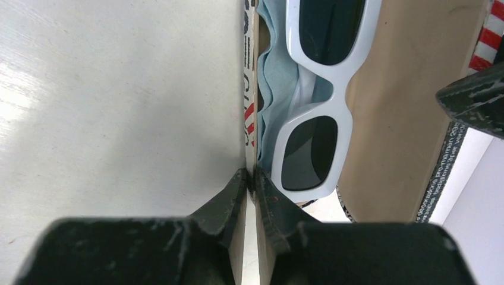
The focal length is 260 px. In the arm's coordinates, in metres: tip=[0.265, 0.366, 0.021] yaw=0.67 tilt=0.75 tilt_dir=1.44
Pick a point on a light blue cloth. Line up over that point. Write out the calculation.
Light blue cloth: at (274, 78)
Spot straight below the gripper: (244, 171)
Offset right in the image ≈ 0.004 m
Offset up in the image ≈ 0.057 m
Image right, in the arm's axes = (cos(yaw), sin(yaw)) = (cos(0.67), sin(0.67)) = (0.784, 0.621)
Image up, in the arm's axes = (-sin(yaw), cos(yaw)) = (-0.621, 0.784)
Move = offset right * image right + offset up * image up = 0.004 * (0.784, 0.621) + 0.057 * (-0.621, 0.784) = (-0.032, 0.047) m
Target = tip + move = (0.265, 0.366) + (-0.032, 0.047) = (0.233, 0.413) m
Distance to move = sqrt((-0.032)^2 + 0.047^2) = 0.057 m
Lined up before moving (within 0.02 m)? 0.057 >= 0.02, so no
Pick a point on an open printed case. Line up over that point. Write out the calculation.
Open printed case: at (405, 118)
Spot straight below the gripper: (244, 171)
Offset right in the image ≈ 0.050 m
Offset up in the image ≈ 0.039 m
Image right, in the arm's axes = (cos(yaw), sin(yaw)) = (cos(0.67), sin(0.67)) = (0.784, 0.621)
Image up, in the arm's axes = (-sin(yaw), cos(yaw)) = (-0.621, 0.784)
Move = offset right * image right + offset up * image up = 0.050 * (0.784, 0.621) + 0.039 * (-0.621, 0.784) = (0.015, 0.062) m
Target = tip + move = (0.265, 0.366) + (0.015, 0.062) = (0.280, 0.428) m
Distance to move = sqrt(0.015^2 + 0.062^2) = 0.064 m
Lined up before moving (within 0.02 m)? 0.064 >= 0.02, so no
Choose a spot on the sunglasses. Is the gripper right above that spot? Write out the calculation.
Sunglasses: at (340, 84)
Spot straight below the gripper: (244, 171)
Offset right in the image ≈ 0.031 m
Offset up in the image ≈ 0.053 m
Image right, in the arm's axes = (cos(yaw), sin(yaw)) = (cos(0.67), sin(0.67)) = (0.784, 0.621)
Image up, in the arm's axes = (-sin(yaw), cos(yaw)) = (-0.621, 0.784)
Move = offset right * image right + offset up * image up = 0.031 * (0.784, 0.621) + 0.053 * (-0.621, 0.784) = (-0.009, 0.061) m
Target = tip + move = (0.265, 0.366) + (-0.009, 0.061) = (0.256, 0.427) m
Distance to move = sqrt((-0.009)^2 + 0.061^2) = 0.062 m
Lined up (within 0.02 m)? 0.062 >= 0.02, so no
